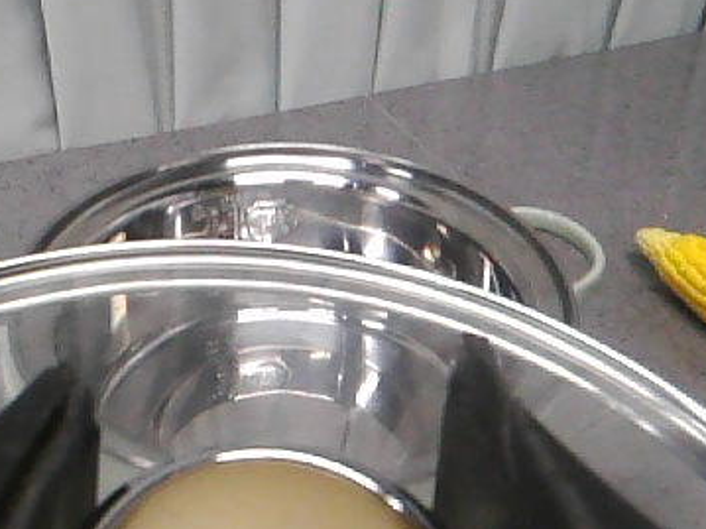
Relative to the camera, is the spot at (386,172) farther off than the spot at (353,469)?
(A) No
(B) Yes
(B) Yes
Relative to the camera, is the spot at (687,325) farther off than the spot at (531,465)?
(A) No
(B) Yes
(B) Yes
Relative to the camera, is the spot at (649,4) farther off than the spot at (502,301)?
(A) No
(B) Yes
(B) Yes
